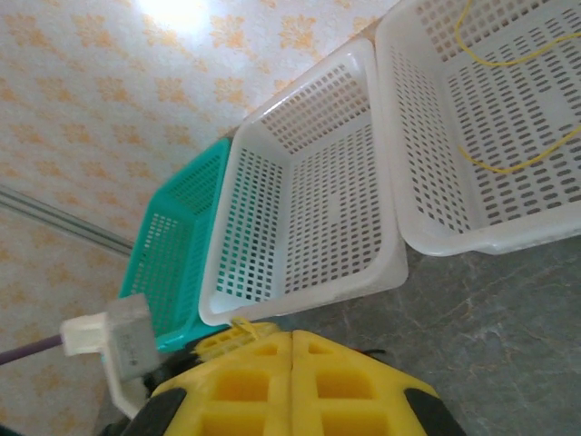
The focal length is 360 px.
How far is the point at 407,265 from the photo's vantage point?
0.362m

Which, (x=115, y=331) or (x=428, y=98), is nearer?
(x=115, y=331)

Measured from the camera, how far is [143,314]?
8.51 inches

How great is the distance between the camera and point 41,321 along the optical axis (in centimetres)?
75.1

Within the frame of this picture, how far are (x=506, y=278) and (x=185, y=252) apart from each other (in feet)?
1.936

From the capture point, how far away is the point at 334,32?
0.476m

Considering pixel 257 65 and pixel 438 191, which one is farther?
pixel 257 65

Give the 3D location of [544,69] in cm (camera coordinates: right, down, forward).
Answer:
(26.4, -15.4, 37.2)

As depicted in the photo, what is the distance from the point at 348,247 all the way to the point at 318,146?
0.685 feet

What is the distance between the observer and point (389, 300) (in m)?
0.380

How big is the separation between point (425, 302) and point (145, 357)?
260mm

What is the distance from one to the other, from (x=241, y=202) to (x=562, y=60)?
41.7 centimetres

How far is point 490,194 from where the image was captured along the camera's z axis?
0.350 meters

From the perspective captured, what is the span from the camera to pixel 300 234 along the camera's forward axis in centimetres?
52.0

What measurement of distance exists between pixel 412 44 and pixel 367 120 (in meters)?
0.120

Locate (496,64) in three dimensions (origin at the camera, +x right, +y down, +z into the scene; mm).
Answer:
(237, -177, 413)

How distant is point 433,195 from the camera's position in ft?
1.055

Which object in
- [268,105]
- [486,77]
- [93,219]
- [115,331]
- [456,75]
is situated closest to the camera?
[115,331]

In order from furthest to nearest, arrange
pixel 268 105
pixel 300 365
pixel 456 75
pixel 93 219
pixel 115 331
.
pixel 93 219, pixel 268 105, pixel 456 75, pixel 115 331, pixel 300 365

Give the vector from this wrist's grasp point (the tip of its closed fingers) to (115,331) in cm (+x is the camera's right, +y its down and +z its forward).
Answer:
(-10.5, 3.4, 11.4)

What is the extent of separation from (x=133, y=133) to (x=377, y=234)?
47.4 centimetres

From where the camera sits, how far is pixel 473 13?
1.381 feet

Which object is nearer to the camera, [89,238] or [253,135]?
[253,135]

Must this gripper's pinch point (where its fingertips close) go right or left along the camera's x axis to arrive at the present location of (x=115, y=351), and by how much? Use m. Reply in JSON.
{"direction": "left", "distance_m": 0.106}

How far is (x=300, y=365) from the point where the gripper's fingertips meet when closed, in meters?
0.022

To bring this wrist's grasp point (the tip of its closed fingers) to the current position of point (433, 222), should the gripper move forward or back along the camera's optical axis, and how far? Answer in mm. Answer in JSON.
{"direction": "forward", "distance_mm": 202}

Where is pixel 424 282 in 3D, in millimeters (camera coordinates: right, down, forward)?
(133, 69, 363)
